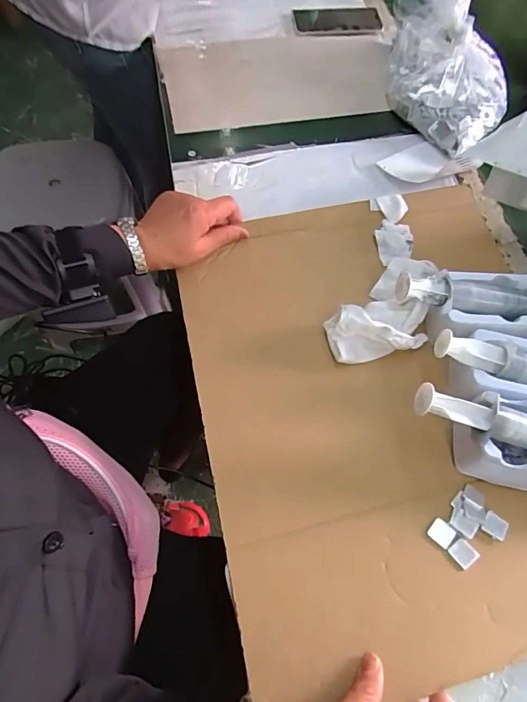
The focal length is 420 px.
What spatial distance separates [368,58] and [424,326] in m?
0.52

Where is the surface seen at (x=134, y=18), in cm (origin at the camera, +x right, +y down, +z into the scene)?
(-20.6, -53.6, 69.0)

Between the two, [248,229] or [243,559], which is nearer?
[243,559]

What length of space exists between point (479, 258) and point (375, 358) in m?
0.23

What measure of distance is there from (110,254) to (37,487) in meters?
0.28

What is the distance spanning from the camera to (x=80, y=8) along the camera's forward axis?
64.8 centimetres

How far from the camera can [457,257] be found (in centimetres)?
54.6

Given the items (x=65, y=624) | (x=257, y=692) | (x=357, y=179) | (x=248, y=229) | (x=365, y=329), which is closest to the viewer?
(x=65, y=624)

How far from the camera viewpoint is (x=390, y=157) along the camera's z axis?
1.986 feet

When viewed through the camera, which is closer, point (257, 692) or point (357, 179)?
point (257, 692)

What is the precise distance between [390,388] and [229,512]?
215 mm

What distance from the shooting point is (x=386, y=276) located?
0.51 meters

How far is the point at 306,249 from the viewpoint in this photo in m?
0.53

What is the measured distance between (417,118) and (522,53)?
0.43 metres

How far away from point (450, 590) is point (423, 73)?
27.44 inches

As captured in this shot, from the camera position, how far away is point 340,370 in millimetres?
463

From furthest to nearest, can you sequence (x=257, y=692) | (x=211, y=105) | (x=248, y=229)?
(x=211, y=105) → (x=248, y=229) → (x=257, y=692)

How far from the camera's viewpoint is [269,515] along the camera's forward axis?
390 millimetres

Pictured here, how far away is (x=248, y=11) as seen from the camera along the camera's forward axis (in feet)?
2.58

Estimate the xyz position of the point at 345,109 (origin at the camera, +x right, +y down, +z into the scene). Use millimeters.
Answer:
(135, -394, 676)

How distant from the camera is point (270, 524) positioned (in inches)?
15.16

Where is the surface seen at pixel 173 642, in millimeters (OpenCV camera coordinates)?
(-101, 331, 476)
